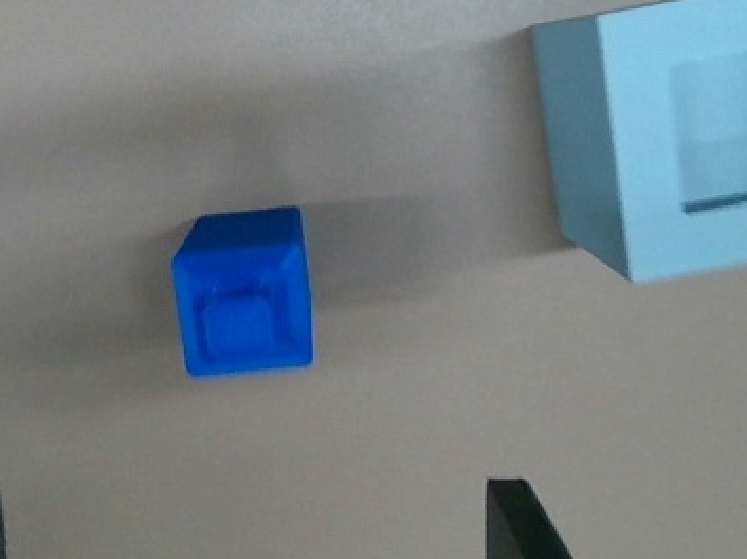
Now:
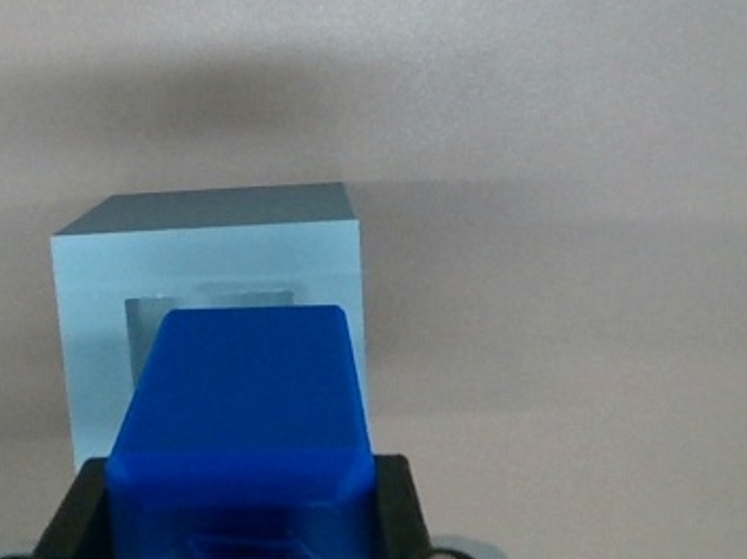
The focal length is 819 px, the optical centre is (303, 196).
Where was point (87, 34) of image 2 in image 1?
out of view
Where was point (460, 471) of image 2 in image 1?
out of view
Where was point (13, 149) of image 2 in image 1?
out of view
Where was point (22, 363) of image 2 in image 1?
[454, 202]
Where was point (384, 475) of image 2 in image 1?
on the gripper
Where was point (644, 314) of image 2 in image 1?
out of view
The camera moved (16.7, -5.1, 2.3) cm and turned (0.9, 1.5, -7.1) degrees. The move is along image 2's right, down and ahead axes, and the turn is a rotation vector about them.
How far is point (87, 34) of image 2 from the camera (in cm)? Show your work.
Same point in image 1: out of view, so can't triangulate
Estimated depth ≈ 30.8 cm
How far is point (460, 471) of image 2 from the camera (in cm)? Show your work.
Same point in image 1: out of view, so can't triangulate
Estimated depth ≈ 33.4 cm
